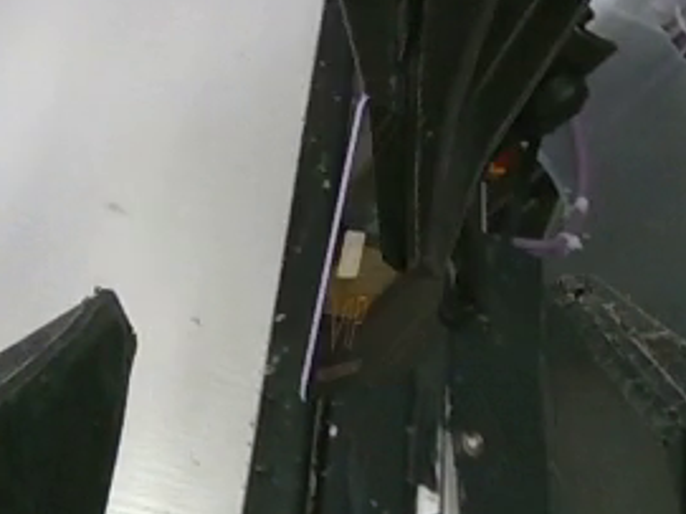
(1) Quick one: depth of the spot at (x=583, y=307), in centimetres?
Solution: 12.4
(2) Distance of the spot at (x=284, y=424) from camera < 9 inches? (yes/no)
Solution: No.
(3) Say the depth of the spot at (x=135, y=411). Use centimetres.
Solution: 42.2
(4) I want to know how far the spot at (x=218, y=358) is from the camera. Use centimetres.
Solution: 45.5
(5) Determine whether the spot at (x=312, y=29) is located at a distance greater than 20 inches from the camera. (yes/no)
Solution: Yes.
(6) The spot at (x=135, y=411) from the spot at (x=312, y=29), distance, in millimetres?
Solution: 290
